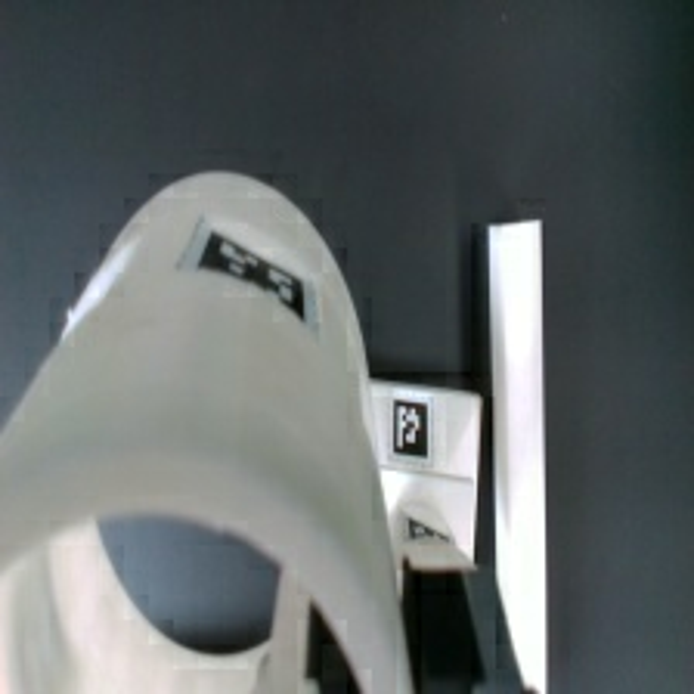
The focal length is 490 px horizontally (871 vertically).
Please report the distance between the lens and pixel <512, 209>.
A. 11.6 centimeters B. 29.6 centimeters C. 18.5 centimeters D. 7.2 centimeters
B
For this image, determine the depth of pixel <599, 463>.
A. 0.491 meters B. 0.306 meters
B
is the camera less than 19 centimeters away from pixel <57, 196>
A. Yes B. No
B
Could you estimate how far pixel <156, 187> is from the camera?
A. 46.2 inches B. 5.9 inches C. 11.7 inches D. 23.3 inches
C
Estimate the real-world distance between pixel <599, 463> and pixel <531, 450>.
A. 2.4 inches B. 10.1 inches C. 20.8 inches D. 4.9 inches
A
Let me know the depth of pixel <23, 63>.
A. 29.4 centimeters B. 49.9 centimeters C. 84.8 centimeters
A
